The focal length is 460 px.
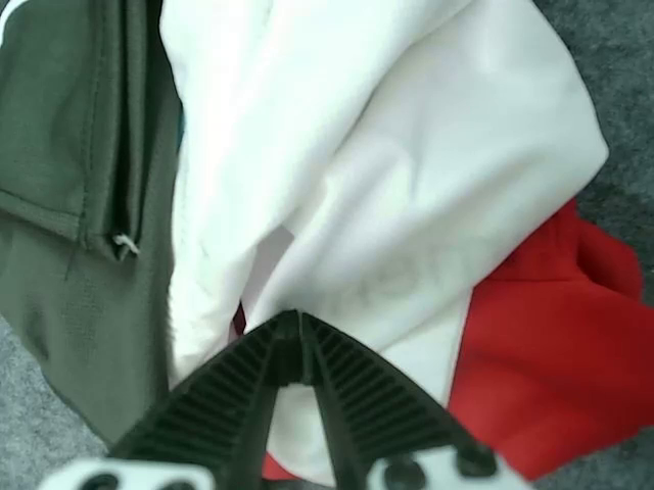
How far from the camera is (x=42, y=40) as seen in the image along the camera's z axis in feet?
0.50

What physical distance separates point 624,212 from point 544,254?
0.203 ft

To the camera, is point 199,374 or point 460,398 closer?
point 199,374

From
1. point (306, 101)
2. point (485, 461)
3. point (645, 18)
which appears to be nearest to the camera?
point (485, 461)

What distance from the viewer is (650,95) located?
0.17 m

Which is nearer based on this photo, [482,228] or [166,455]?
[166,455]

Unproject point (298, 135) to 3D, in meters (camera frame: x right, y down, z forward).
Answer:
(-0.004, -0.025, 0.110)

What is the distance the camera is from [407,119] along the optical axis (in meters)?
0.12

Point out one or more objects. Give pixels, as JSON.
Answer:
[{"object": "dark garment", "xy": [71, 205]}]

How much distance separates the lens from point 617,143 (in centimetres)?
17.2

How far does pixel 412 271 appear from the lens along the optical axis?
0.13 m

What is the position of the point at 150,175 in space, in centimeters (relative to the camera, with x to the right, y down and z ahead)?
(-4.8, -1.9, 13.4)

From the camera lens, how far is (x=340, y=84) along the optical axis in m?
0.11

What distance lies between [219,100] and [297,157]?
0.02m

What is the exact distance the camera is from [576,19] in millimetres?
161

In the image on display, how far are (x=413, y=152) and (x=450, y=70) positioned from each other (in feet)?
0.08

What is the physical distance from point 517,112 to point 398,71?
0.03m

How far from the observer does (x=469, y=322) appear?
0.14 metres
